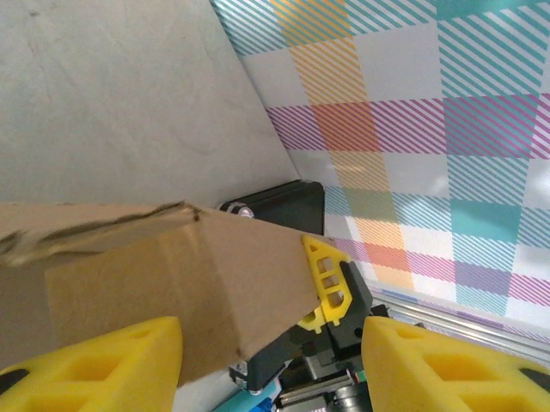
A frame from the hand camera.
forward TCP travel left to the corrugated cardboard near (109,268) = 0.4 in
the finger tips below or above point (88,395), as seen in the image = Above
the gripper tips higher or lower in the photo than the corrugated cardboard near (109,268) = Lower
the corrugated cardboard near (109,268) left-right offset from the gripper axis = Left 1.8 in
